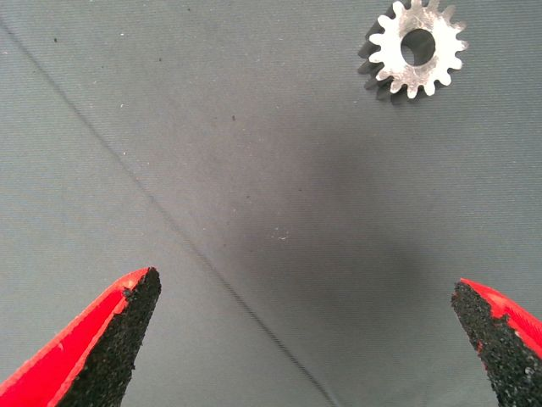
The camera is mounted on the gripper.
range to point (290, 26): 16 centimeters.
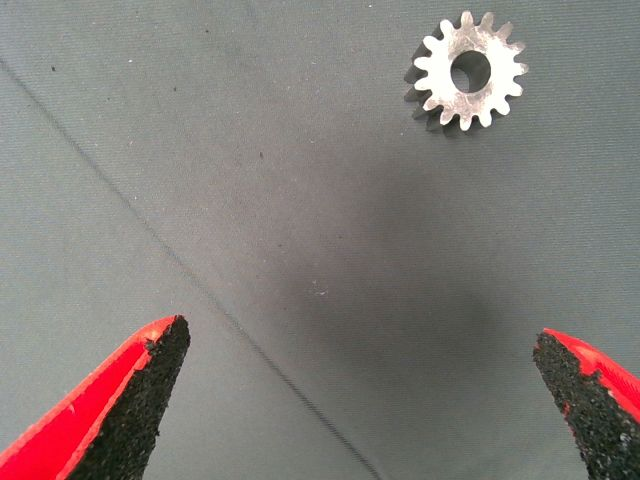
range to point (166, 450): 20 centimeters.
